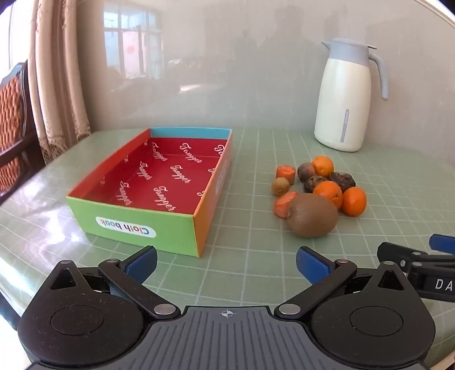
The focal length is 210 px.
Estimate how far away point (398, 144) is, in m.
0.498
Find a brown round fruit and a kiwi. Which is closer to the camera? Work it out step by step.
Brown round fruit: at (280, 185), depth: about 29.1 cm
Kiwi: at (312, 213), depth: about 21.9 cm
Depths: 21.9 < 29.1
Answer: kiwi
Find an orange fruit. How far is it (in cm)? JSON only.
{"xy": [329, 189], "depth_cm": 25.1}
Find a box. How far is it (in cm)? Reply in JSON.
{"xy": [155, 191], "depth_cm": 31.0}
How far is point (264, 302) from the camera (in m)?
0.173
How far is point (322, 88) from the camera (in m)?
0.411
